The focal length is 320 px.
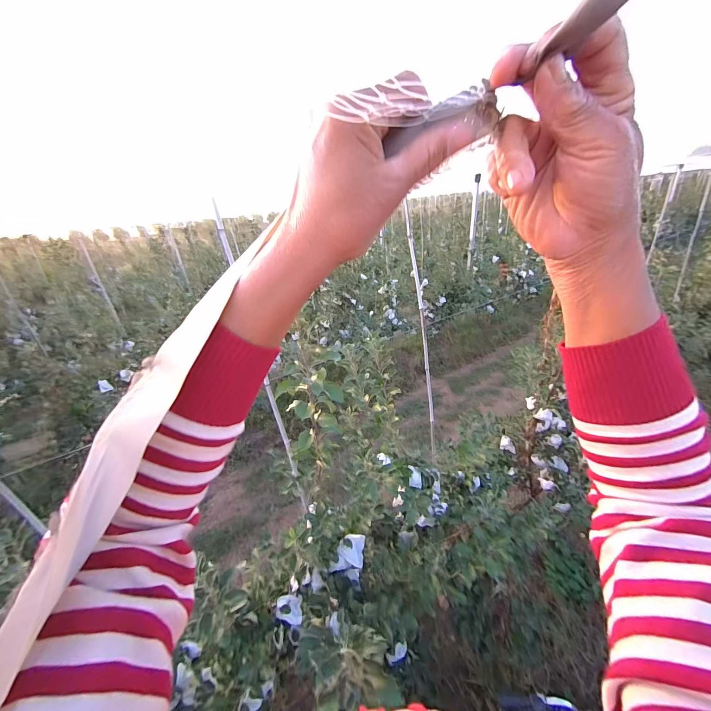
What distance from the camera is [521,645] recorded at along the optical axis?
67.83 inches

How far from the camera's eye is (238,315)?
7.62 inches

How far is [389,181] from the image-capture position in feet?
0.589

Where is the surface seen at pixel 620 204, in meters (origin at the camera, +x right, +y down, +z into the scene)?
(0.155, -0.088, 0.189)

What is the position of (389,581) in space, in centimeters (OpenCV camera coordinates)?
(14.7, 97.5, 139.3)

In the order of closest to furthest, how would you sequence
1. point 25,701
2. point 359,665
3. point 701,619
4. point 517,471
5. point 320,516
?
point 25,701, point 701,619, point 359,665, point 320,516, point 517,471

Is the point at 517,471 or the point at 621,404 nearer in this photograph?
the point at 621,404

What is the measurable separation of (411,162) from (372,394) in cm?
131.8

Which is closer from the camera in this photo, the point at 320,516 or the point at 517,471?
the point at 320,516

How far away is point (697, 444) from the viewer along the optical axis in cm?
22.8

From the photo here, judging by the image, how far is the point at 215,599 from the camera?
987 millimetres

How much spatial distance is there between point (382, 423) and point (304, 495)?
0.466m

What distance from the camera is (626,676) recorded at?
199 millimetres

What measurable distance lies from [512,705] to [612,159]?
8.684 feet

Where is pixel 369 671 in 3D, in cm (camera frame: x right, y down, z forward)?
(3.4, 75.1, 76.8)

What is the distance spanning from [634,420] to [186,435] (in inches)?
12.15

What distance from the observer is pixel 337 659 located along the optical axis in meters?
0.696

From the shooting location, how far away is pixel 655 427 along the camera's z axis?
229 millimetres

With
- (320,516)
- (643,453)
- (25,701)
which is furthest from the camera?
(320,516)

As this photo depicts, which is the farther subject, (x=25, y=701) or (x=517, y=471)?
(x=517, y=471)

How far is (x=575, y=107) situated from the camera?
0.167 metres

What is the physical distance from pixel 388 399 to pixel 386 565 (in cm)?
73.5

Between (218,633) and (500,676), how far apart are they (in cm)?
172.3
